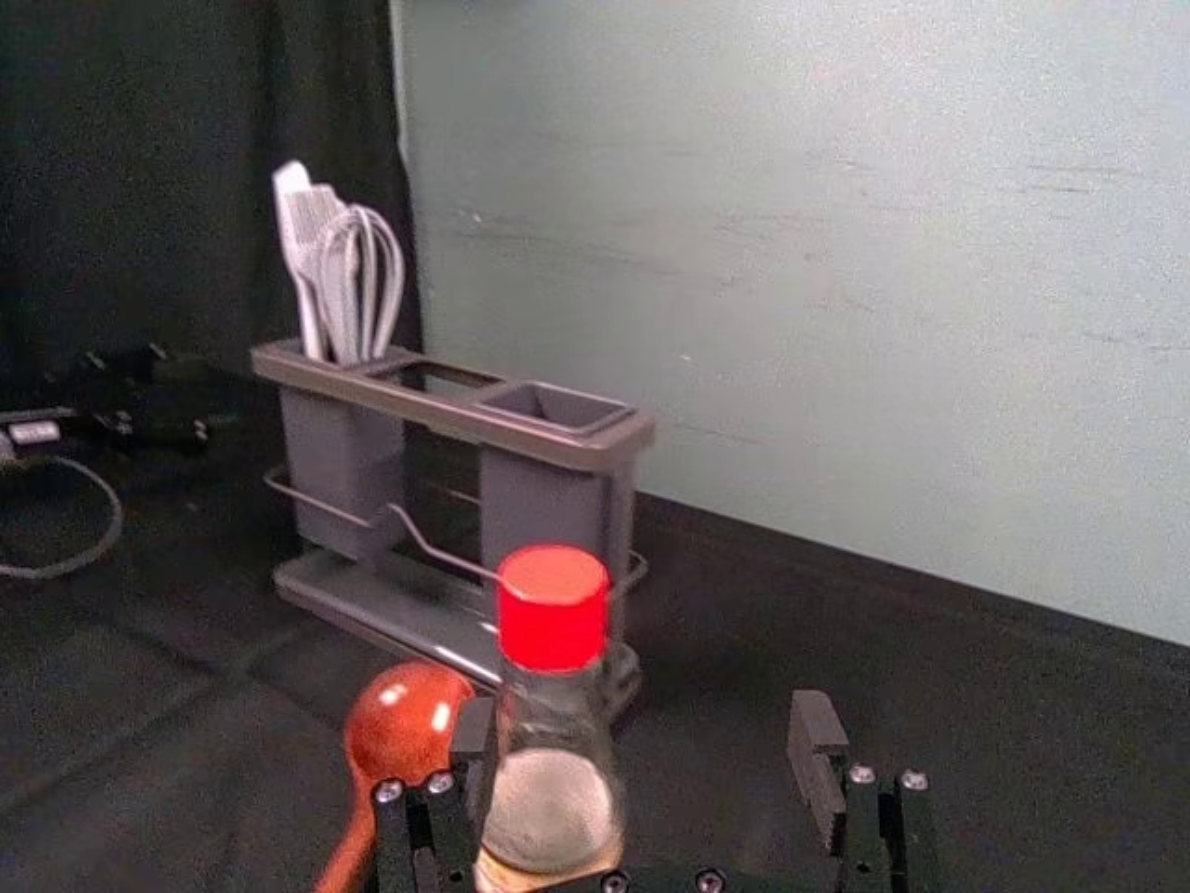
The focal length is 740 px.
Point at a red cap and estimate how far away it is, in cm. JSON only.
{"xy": [551, 594], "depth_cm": 18.5}
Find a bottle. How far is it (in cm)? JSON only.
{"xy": [551, 832], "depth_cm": 19.7}
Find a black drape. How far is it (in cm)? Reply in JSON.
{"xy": [155, 112], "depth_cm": 81.8}
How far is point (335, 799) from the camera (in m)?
0.33
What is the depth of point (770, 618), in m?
0.48
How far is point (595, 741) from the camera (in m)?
0.20
